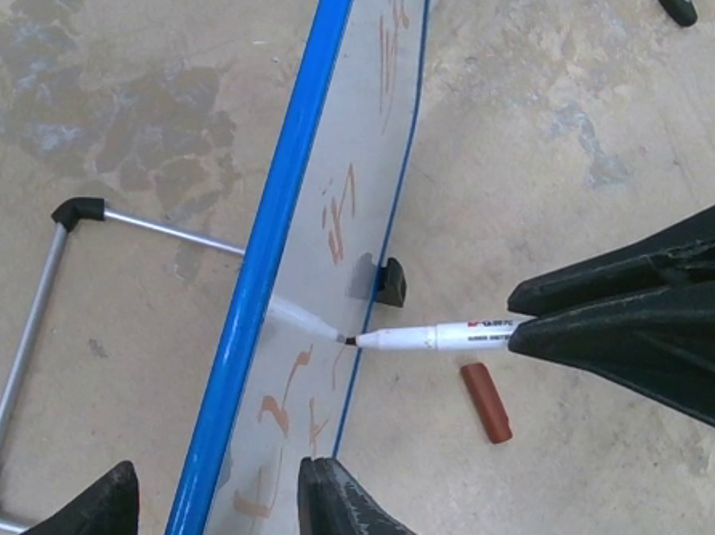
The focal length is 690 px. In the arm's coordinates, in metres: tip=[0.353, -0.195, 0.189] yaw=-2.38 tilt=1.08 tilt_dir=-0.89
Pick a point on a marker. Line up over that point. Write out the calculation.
Marker: at (480, 335)
Spot straight below the gripper: (230, 471)
Gap right in the image ≈ 0.089 m
Gap up in the image ≈ 0.050 m
Image right, in the arm's axes = (cos(yaw), sin(yaw)) = (cos(-2.38), sin(-2.38)) = (-0.724, -0.690)
Image up, in the arm's axes = (-sin(yaw), cos(yaw)) = (0.690, -0.724)
Move = gap right × image right + gap up × image up = 0.089 × (-0.724, -0.690) + 0.050 × (0.690, -0.724) = (-0.030, -0.098) m
Target = tip + move = (0.353, -0.195) + (-0.030, -0.098) = (0.323, -0.293) m
Distance to move = √((-0.030)² + (-0.098)²) = 0.102 m
Already lined up (within 0.02 m)? 0.102 ≥ 0.02, so no
